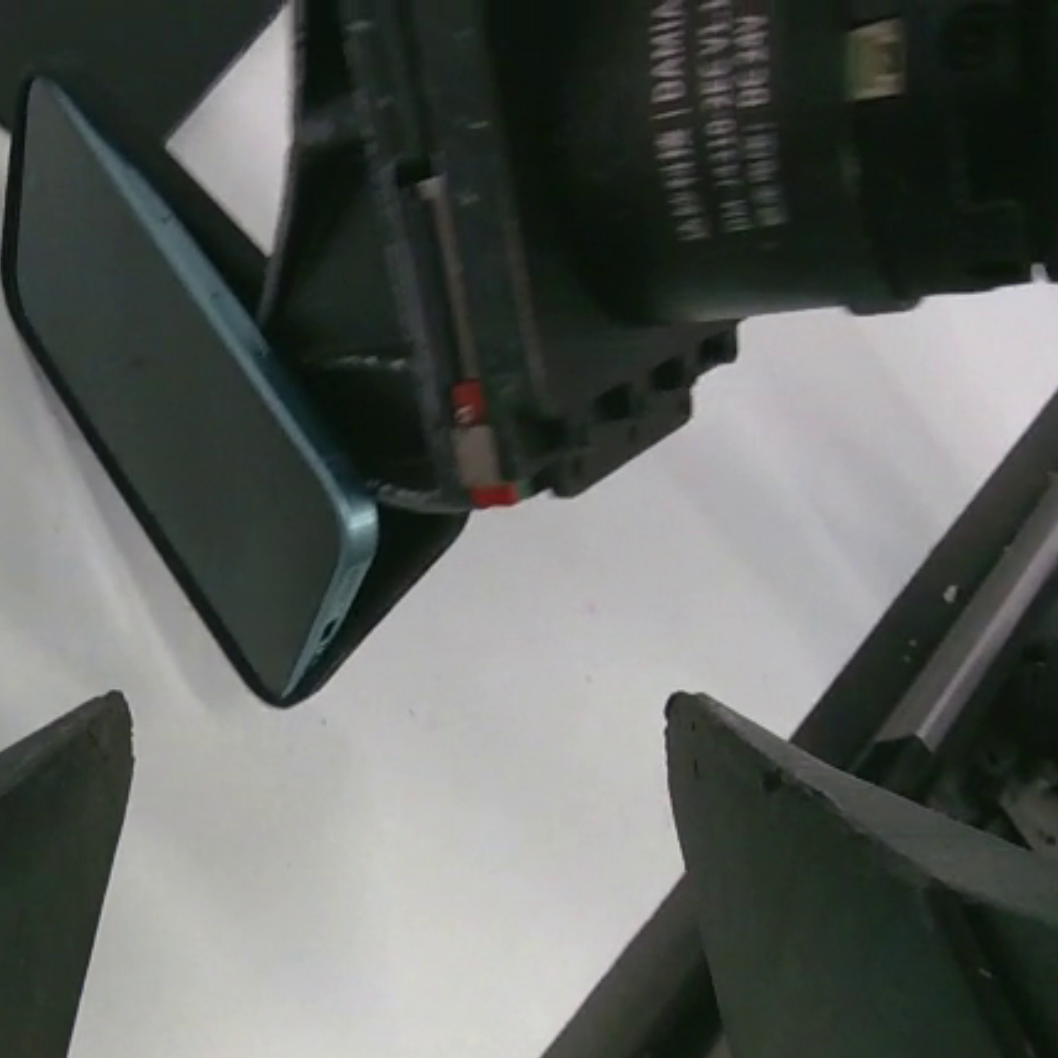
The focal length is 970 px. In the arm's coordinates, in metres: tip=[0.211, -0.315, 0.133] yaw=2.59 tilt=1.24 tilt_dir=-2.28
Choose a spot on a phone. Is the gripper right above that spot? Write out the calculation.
Phone: pixel (260, 517)
Spot straight below the gripper: (208, 792)
Gap right in the picture: about -0.012 m (as if seen from straight overhead; perspective puts the point's pixel right of the landing spot)
Gap up in the picture: about 0.044 m
Picture right, in the arm's axes = (cos(yaw), sin(yaw)) = (cos(2.59), sin(2.59)) = (-0.852, 0.524)
Picture up, in the arm's axes = (-sin(yaw), cos(yaw)) = (-0.524, -0.852)
Move = gap right * picture right + gap up * picture up = -0.012 * (-0.852, 0.524) + 0.044 * (-0.524, -0.852) = (-0.013, -0.044) m
Goal = tip + move = (0.211, -0.315) + (-0.013, -0.044) = (0.198, -0.359) m
Distance to move = sqrt((-0.013)^2 + (-0.044)^2) = 0.046 m
Lined up (within 0.02 m)? 0.046 >= 0.02, so no
